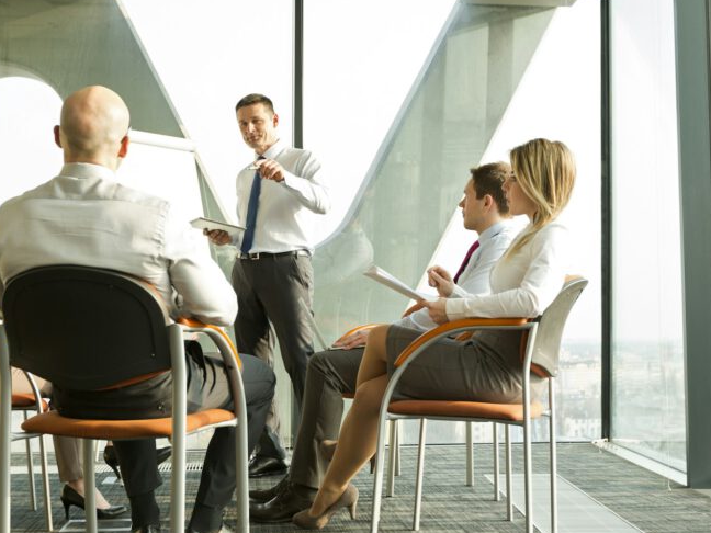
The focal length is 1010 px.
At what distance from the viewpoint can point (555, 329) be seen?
2.92m

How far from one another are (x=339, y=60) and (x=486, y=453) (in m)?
2.33

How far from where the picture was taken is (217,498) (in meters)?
2.77

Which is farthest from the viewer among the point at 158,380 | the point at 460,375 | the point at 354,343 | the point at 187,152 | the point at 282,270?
the point at 187,152

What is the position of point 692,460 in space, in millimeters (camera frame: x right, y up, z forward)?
(1368, -785, 4072)

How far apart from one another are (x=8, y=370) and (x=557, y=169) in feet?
5.35

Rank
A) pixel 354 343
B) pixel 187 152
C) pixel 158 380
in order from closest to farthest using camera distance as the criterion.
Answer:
pixel 158 380 < pixel 354 343 < pixel 187 152

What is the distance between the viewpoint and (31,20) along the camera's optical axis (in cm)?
566

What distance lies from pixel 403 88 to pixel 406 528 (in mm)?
3080

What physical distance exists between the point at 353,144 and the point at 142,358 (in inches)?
141

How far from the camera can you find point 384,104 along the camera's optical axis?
5.75 metres

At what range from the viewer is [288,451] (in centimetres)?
540

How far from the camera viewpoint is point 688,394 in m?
4.08

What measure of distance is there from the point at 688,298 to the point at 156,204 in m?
2.50

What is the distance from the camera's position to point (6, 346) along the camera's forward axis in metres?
2.41

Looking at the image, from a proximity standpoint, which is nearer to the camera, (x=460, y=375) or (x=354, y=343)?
(x=460, y=375)

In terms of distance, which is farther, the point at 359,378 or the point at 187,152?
the point at 187,152

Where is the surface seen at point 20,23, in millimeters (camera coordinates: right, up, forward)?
(-1869, 1356, 5649)

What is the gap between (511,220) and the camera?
349cm

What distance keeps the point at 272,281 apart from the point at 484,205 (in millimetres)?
1487

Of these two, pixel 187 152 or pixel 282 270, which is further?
pixel 187 152

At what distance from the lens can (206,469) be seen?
9.11 feet

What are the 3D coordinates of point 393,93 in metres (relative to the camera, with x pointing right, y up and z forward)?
(0.22, 0.99, 5.75)
